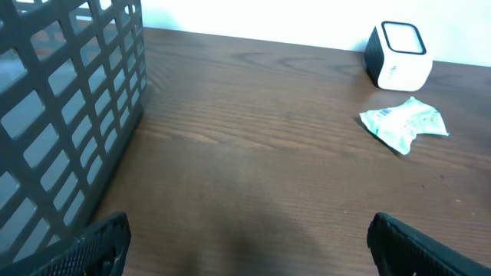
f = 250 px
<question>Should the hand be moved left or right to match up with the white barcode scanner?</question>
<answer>Right</answer>
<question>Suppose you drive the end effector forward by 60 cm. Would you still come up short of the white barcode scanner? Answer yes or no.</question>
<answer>No</answer>
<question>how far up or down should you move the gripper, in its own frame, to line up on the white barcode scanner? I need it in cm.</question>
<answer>1.0 cm up</answer>
